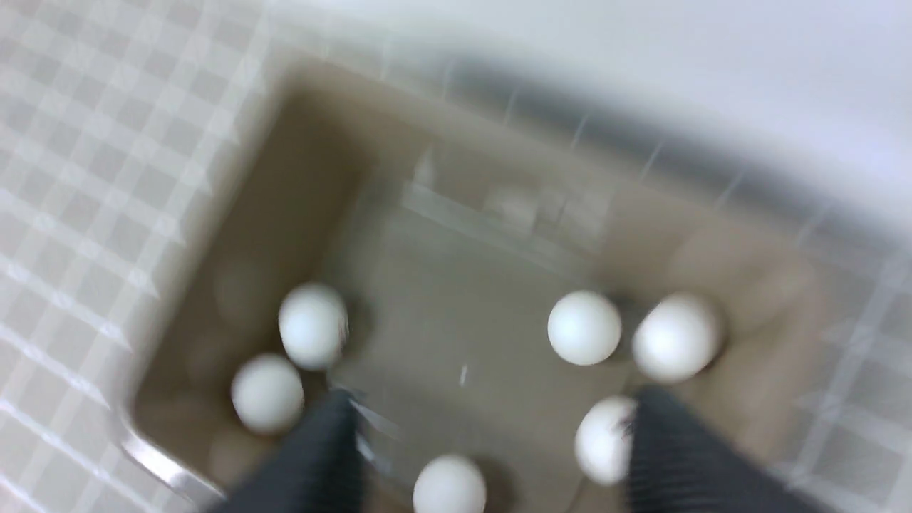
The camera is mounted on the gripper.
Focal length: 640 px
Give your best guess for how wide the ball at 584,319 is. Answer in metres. Around 0.040 m
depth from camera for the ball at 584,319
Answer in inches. Around 13.6 in
